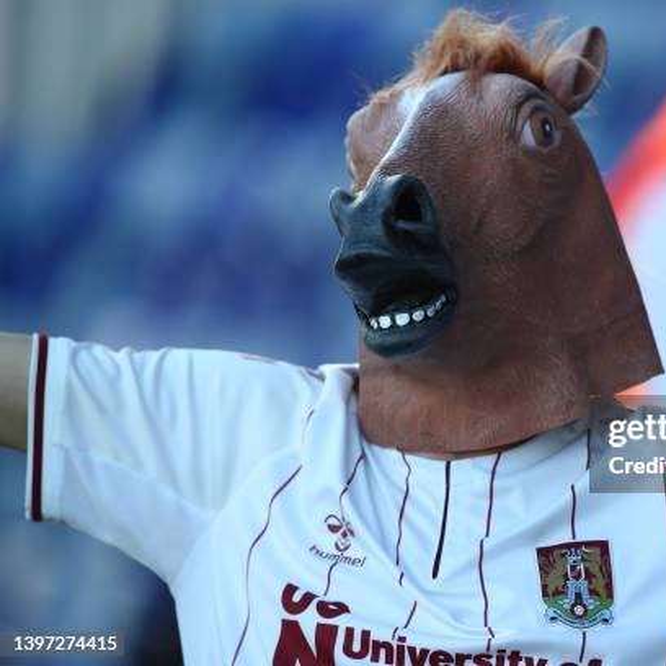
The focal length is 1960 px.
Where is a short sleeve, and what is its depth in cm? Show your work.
Position in the image: (154, 439)
Endpoints: (30, 466), (317, 394)
Size in the image = sqrt((317 - 30)**2 + (466 - 394)**2) = 296 px
Actual size ~ 27.0 cm
Distance = focal length * actual size / size in the image = 1960 * 27.0 / 296 = 178.8 cm
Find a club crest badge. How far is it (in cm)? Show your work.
Position in the image: (577, 583)
Endpoints: (567, 542), (588, 627)
Size in the image = sqrt((588 - 567)**2 + (627 - 542)**2) = 88 px
Actual size ~ 7.5 cm
Distance = focal length * actual size / size in the image = 1960 * 7.5 / 88 = 167.0 cm
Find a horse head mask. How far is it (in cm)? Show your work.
Position in the image: (483, 247)
Endpoints: (480, 18), (490, 446)
Size in the image = sqrt((490 - 480)**2 + (446 - 18)**2) = 428 px
Actual size ~ 37.4 cm
Distance = focal length * actual size / size in the image = 1960 * 37.4 / 428 = 171.3 cm
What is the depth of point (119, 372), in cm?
180.3
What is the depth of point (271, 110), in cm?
220.4
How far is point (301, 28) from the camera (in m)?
2.200
